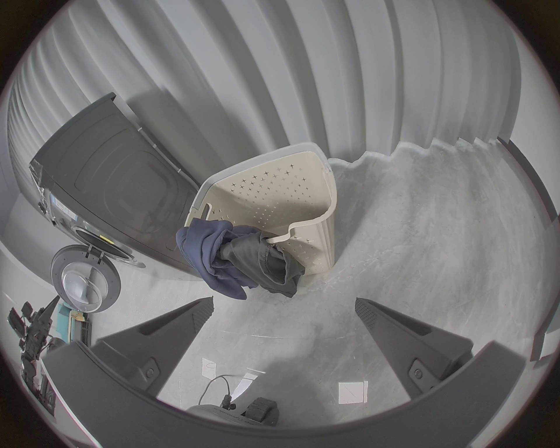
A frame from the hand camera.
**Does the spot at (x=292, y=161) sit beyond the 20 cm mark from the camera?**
Yes

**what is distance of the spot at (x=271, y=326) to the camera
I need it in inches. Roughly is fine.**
19 in or so.

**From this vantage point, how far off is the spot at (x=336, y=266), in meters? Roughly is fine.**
Estimated at 0.51 m.

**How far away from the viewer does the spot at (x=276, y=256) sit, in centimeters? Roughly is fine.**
Depth: 27 cm.

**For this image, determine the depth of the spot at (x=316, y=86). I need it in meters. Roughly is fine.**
Close to 0.46 m.

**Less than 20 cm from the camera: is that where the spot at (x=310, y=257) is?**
No

